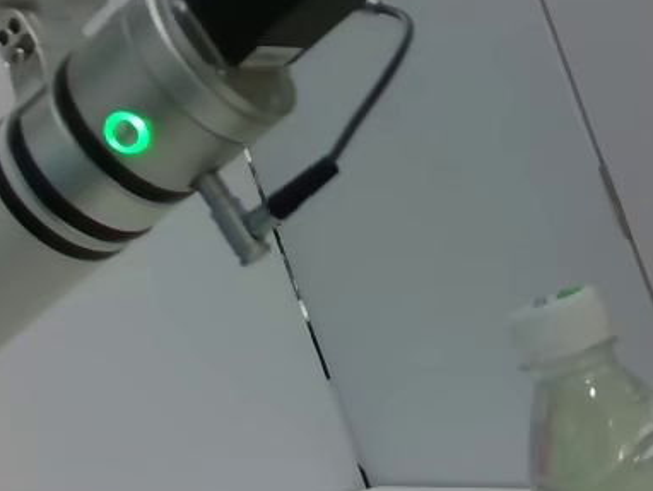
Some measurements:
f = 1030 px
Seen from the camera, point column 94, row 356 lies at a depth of 88.1 centimeters.
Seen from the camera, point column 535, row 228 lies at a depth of 69.4 centimeters.
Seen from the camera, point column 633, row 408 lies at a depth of 33.1 centimeters.
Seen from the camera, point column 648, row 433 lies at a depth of 32.7 centimeters.
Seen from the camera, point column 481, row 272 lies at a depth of 75.3 centimeters.
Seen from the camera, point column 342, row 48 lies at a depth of 80.4 centimeters.
